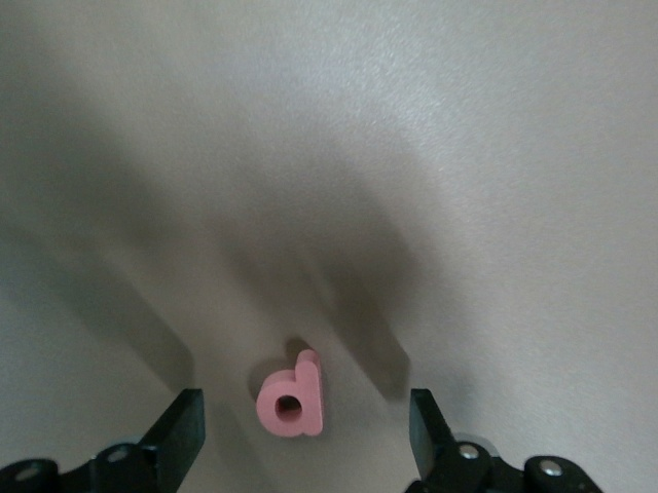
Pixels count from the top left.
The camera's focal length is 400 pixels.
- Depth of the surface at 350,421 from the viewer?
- Approx. 6.3 inches.
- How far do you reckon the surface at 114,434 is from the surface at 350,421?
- Approx. 3.9 inches.
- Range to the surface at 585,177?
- Approx. 5.3 inches.
